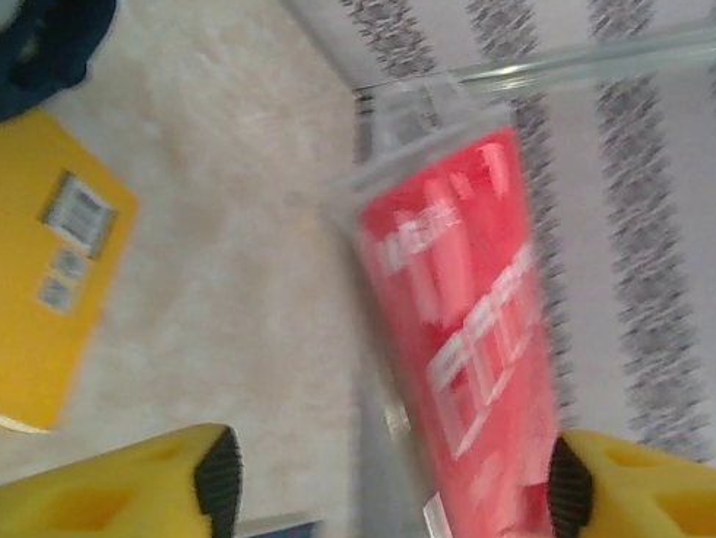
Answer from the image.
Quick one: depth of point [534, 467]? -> About 13.6 centimetres.
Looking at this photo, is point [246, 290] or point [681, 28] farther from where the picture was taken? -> Point [681, 28].
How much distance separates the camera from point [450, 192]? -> About 10.9 centimetres.
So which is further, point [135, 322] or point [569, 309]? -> Point [569, 309].
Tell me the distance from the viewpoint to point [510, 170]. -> About 13.4 centimetres.
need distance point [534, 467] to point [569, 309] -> About 58.1 centimetres.
